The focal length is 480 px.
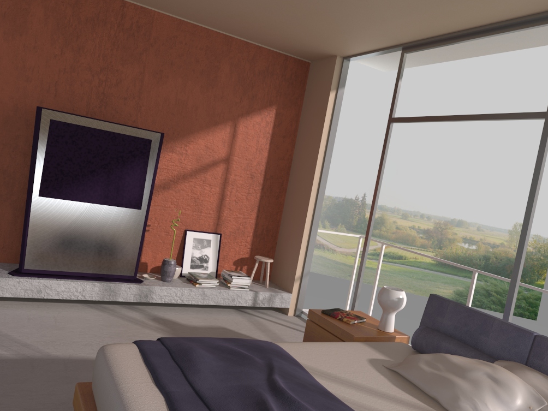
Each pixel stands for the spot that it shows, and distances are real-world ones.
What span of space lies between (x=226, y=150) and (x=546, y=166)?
63.8 feet

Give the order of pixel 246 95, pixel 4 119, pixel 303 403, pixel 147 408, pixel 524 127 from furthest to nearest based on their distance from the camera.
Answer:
pixel 524 127, pixel 246 95, pixel 4 119, pixel 303 403, pixel 147 408

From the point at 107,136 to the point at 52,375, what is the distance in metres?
2.37

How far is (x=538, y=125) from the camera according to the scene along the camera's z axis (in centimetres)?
2089

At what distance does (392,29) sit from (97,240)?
349 cm

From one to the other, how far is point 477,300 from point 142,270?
764 inches

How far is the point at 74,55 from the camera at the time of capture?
4.91 m

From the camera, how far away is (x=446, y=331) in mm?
3409

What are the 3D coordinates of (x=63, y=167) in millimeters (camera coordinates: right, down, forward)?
(-2007, -364, 4603)

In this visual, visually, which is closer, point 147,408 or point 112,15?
point 147,408

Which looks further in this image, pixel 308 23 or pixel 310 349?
pixel 308 23

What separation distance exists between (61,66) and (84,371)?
3.05m

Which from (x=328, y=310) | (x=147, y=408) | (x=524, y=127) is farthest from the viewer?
(x=524, y=127)

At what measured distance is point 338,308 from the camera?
4.18 meters

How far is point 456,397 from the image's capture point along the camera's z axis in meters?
2.50

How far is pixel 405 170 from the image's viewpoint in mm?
21943

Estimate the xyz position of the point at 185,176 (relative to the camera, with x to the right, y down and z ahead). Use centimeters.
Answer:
(-102, -34, 562)

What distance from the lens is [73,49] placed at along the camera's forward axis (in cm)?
490

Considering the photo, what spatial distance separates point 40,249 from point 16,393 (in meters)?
1.86

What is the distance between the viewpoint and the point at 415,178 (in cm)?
2187

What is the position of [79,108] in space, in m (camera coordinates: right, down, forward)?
(-2.00, -1.00, 5.00)

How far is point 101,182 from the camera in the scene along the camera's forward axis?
4781 millimetres

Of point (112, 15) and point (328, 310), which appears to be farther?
point (112, 15)
